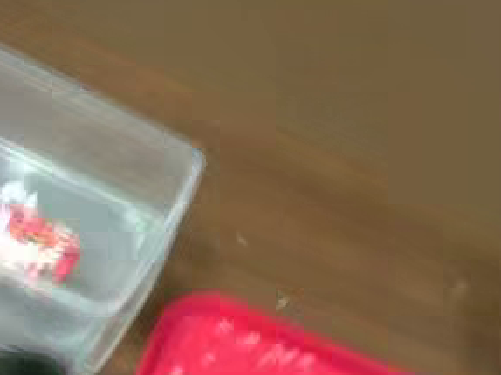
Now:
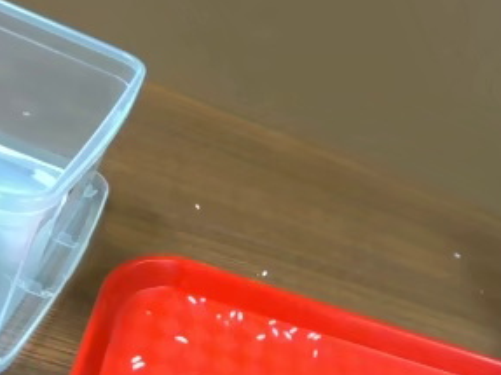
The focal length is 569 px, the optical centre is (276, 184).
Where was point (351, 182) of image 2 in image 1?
[383, 210]
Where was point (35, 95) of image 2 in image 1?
[128, 166]
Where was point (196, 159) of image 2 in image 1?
[250, 192]
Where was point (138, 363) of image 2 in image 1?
[177, 374]
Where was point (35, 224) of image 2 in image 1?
[113, 318]
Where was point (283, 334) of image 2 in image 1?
[284, 357]
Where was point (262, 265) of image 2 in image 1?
[285, 295]
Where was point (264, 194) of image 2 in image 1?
[300, 226]
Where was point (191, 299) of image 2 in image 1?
[221, 325]
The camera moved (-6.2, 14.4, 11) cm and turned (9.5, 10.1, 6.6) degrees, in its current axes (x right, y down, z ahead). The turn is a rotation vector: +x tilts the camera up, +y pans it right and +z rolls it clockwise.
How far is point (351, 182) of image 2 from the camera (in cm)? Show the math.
In image 1: (383, 210)
Lens distortion: small
Corrected for the turn = (383, 210) rotated by (-9.5, -10.1, -6.6) degrees = (290, 298)
Parallax in y = 298 - 182 = 116 px
Pixels from centre = 298 - 184 = 114 px
Depth = (focal length × move down - pixels from centre × move ahead) / parallax = (569 × 14.4 - 114 × 11) / 116 = (8193.6 - 1254) / 116 = 6939.6 / 116 = 59.8 cm
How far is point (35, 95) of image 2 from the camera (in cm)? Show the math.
In image 1: (128, 166)
Lens distortion: small
Corrected for the turn = (128, 166) rotated by (-9.5, -10.1, -6.6) degrees = (17, 287)
Parallax in y = 287 - 95 = 192 px
Pixels from centre = 287 - 184 = 103 px
Depth = (focal length × move down - pixels from centre × move ahead) / parallax = (569 × 14.4 - 103 × 11) / 192 = (8193.6 - 1133) / 192 = 7060.6 / 192 = 36.8 cm
